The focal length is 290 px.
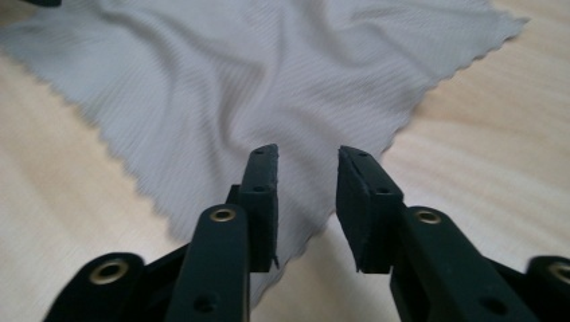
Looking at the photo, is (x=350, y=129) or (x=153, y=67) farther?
(x=153, y=67)

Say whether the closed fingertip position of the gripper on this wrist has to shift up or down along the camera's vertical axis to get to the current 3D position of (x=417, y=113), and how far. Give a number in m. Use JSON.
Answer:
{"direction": "up", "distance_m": 0.031}

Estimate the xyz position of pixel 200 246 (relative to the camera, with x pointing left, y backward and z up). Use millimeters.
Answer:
(17, -60, -17)

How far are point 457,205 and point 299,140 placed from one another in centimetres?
7.8

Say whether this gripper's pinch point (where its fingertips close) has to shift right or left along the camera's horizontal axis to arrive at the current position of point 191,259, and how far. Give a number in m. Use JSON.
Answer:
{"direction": "left", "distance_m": 0.027}

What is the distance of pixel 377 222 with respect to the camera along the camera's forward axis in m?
0.073

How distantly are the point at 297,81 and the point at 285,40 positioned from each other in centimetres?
3.4

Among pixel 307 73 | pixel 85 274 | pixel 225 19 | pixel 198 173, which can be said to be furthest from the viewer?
pixel 225 19

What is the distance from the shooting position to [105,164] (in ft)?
0.473

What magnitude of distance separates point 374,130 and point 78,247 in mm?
146

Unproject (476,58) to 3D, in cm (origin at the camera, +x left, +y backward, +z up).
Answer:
(-11.3, -17.0, 6.0)

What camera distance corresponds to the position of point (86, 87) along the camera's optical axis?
169 millimetres

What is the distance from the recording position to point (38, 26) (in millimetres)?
197

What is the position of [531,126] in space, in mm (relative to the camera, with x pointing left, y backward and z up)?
(-125, -147, 17)

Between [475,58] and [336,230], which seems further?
[475,58]

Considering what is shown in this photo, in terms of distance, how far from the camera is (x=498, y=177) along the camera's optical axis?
0.440 ft

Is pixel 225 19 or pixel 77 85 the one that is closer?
pixel 77 85

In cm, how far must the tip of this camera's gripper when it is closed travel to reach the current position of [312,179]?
2.5

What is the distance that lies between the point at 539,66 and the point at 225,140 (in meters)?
0.182

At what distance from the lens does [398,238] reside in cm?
7.2

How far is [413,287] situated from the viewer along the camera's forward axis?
0.211ft

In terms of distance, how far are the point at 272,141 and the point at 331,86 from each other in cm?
4.8

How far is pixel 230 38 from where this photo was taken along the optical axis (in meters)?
0.184

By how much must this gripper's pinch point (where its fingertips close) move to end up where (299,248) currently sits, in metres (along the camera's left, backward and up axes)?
(0.003, -0.009, -0.030)

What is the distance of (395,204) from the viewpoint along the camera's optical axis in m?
0.072

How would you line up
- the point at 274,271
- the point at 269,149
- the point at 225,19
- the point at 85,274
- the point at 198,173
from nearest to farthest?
the point at 85,274, the point at 269,149, the point at 274,271, the point at 198,173, the point at 225,19

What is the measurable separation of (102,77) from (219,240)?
0.526 ft
